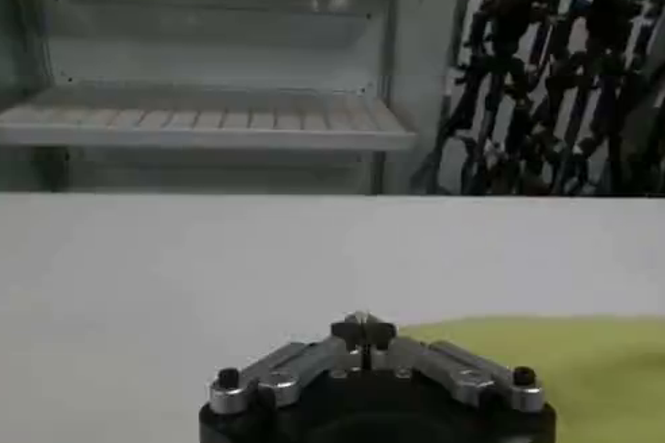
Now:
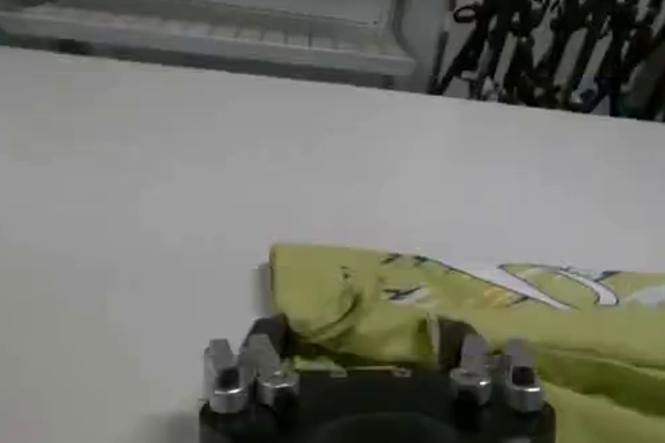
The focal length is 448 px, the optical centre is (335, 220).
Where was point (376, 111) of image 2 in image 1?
[399, 231]
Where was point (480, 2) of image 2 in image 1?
[467, 63]
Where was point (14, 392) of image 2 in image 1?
out of view
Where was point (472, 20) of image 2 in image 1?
[463, 82]
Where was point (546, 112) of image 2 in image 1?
[581, 203]
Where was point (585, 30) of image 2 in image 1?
[579, 85]
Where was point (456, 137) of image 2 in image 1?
[498, 259]
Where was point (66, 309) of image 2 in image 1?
out of view
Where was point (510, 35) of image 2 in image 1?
[507, 98]
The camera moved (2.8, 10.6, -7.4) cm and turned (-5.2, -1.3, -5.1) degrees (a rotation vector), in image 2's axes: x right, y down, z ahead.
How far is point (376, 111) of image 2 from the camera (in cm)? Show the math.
Same point in image 1: (399, 231)
Lens distortion: small
Without the rotation = (399, 231) rotated by (5.2, 1.3, 5.1) degrees = (410, 196)
Disparity in y = 196 − 111 = 85 px
Pixels from centre = 196 − 220 = -24 px
Depth = (focal length × move down − pixels from centre × move ahead) / disparity = (448 × 10.6 − (-24) × (-7.4)) / 85 = (4748.8 − 177.6) / 85 = 4571.2 / 85 = 53.8 cm
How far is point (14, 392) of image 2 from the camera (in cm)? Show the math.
Same point in image 1: out of view, so can't triangulate
Depth ≈ 18.6 cm
